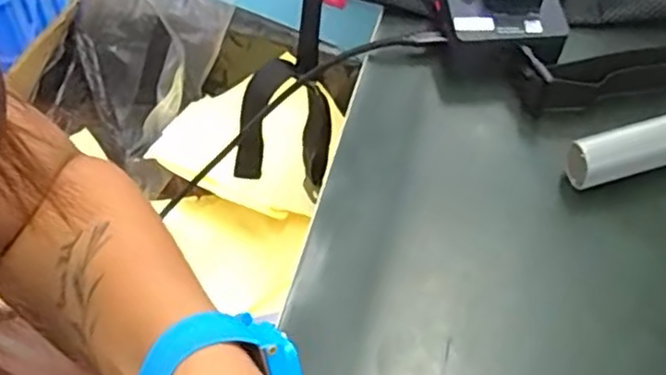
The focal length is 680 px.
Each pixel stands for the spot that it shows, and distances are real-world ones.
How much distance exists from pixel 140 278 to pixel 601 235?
254 mm

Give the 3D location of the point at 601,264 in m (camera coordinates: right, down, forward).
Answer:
(0.150, 0.043, 0.368)

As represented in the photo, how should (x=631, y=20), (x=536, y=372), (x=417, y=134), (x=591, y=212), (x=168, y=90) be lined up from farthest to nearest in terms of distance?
1. (x=168, y=90)
2. (x=631, y=20)
3. (x=417, y=134)
4. (x=591, y=212)
5. (x=536, y=372)

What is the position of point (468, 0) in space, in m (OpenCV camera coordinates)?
(0.093, -0.127, 0.456)

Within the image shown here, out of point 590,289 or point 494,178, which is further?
point 494,178

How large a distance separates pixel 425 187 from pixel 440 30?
0.125 m

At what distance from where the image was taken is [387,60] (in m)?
0.474

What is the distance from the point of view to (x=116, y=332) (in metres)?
0.258

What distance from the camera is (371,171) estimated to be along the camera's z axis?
1.355 ft

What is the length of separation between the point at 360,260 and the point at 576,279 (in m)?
0.119

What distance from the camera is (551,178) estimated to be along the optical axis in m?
0.408

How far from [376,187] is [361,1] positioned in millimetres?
163

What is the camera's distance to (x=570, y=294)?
1.182 ft

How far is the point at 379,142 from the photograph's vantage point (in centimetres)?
42.7

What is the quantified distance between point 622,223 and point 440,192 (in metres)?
0.107

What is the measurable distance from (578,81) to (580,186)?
7.0 centimetres

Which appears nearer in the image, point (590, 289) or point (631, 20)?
point (590, 289)

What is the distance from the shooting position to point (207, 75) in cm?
87.4

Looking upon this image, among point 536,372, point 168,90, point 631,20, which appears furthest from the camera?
point 168,90

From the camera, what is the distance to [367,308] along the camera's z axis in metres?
0.362

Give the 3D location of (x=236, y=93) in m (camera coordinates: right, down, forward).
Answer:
(-0.132, -0.131, 0.956)

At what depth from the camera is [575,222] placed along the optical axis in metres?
0.387
